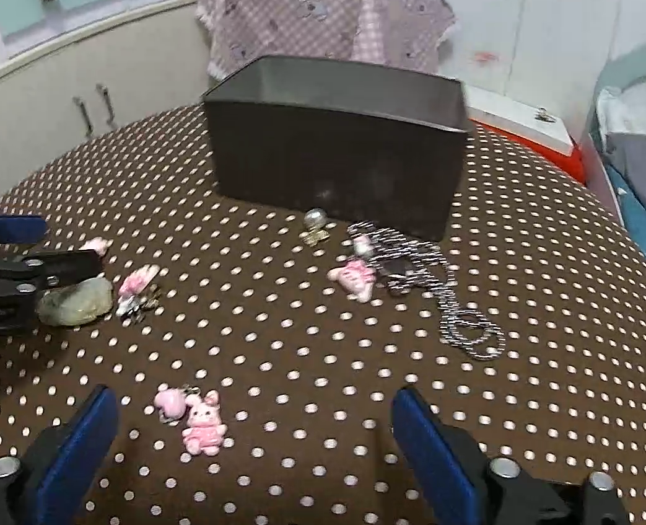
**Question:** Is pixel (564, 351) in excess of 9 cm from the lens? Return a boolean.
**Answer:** true

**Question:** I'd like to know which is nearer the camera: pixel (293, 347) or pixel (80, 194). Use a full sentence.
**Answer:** Between pixel (293, 347) and pixel (80, 194), the one more in the foreground is pixel (293, 347).

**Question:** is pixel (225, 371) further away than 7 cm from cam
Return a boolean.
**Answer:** true

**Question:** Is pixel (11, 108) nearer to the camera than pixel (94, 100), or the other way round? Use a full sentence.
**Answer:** In this photo, of pixel (94, 100) and pixel (11, 108), the one closer to the camera is pixel (11, 108).

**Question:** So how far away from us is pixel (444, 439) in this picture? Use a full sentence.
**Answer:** From where the picture was taken, pixel (444, 439) is about 8.5 cm away.

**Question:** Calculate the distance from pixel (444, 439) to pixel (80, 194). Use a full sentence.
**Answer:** Measured point to point, pixel (444, 439) and pixel (80, 194) are 27.0 cm apart.

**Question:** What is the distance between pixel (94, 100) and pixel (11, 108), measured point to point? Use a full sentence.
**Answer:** A straight line from pixel (94, 100) to pixel (11, 108) would be 20.6 cm long.

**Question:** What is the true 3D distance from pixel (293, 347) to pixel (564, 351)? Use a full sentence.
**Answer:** A string stretched from pixel (293, 347) to pixel (564, 351) would measure 13.6 cm.

